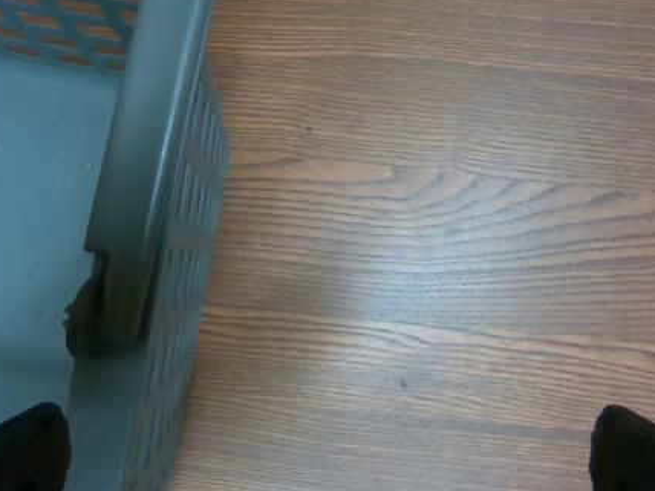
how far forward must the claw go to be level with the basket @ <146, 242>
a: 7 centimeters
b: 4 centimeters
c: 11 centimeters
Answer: a
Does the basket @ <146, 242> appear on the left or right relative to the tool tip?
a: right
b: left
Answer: b
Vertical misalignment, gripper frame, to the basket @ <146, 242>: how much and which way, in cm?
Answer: Up 1 centimeter
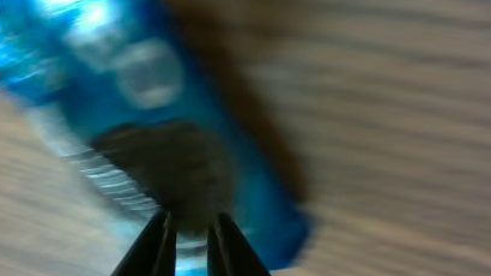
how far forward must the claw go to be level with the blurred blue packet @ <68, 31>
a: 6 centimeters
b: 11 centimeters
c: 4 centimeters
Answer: c
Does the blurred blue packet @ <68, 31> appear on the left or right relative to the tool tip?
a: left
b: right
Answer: a
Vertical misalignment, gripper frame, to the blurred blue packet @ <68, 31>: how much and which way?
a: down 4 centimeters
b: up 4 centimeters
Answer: b
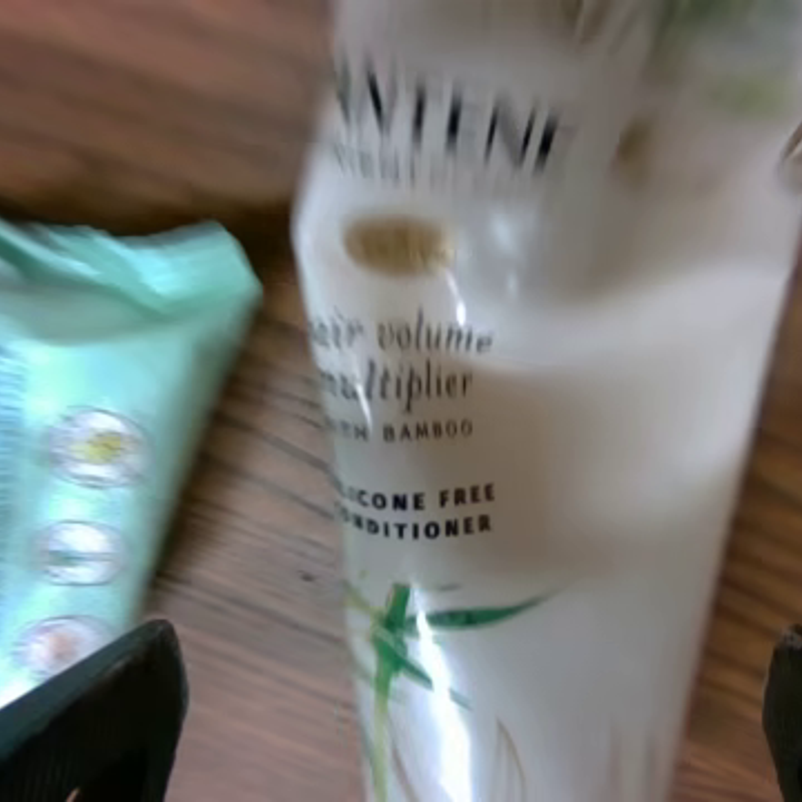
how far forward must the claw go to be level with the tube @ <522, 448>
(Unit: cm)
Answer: 3 centimeters
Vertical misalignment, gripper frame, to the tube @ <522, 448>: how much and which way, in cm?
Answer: Up 2 centimeters
